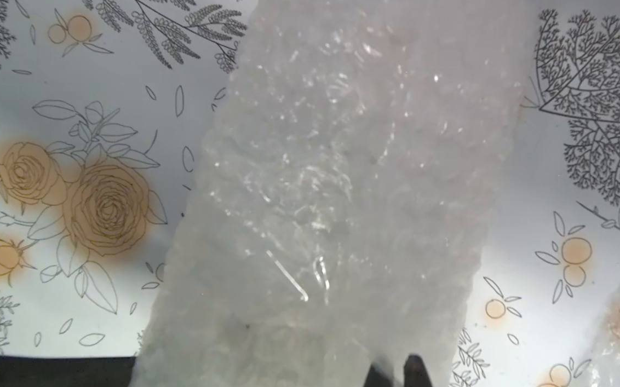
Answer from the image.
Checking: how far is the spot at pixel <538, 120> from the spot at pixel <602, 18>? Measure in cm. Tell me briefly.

From the spot at pixel <538, 120> to the spot at pixel <602, 18> it is 5 centimetres.

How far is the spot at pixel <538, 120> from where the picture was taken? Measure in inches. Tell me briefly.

From where the picture was taken, the spot at pixel <538, 120> is about 5 inches away.

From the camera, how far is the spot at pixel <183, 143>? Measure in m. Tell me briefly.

From where the picture was taken, the spot at pixel <183, 143> is about 0.18 metres away.

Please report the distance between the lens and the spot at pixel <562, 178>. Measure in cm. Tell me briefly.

The spot at pixel <562, 178> is at a depth of 14 centimetres.

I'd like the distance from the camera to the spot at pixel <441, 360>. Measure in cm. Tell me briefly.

Seen from the camera, the spot at pixel <441, 360> lies at a depth of 16 centimetres.

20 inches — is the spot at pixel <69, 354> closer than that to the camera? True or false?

true

